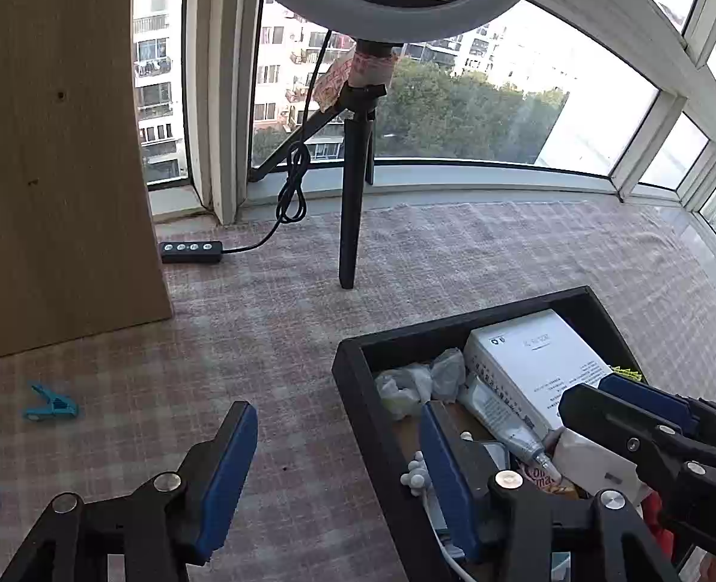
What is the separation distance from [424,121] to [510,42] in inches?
7.18

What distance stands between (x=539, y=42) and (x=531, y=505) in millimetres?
586

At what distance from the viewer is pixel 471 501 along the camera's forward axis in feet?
0.23

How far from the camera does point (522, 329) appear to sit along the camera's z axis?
0.32 metres

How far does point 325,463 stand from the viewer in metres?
0.25

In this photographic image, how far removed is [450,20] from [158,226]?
34.5 centimetres

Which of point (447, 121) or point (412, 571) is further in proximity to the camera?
point (447, 121)

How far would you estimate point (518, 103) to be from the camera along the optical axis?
0.49 m

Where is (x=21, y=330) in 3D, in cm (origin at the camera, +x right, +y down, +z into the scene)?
(-29.4, 2.9, 22.2)

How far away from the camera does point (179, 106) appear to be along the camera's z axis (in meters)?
0.31

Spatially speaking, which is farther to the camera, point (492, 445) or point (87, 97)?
point (492, 445)

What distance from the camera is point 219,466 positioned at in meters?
0.08

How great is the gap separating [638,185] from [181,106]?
3.702 ft

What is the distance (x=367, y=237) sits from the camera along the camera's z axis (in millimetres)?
413

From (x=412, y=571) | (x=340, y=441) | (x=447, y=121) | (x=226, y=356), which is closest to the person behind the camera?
(x=412, y=571)

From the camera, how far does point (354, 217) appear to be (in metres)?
0.32

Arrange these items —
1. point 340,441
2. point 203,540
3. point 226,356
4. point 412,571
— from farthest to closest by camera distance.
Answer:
point 226,356
point 340,441
point 412,571
point 203,540

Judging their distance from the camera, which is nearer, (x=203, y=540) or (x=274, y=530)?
(x=203, y=540)

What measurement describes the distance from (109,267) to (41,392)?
0.12 m

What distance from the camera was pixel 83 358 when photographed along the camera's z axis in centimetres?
25.2

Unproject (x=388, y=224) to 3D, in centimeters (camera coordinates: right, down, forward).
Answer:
(3.6, -7.9, 43.6)

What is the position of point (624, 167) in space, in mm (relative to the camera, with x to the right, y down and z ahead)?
(647, -306, 687)

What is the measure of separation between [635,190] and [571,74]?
1.754ft
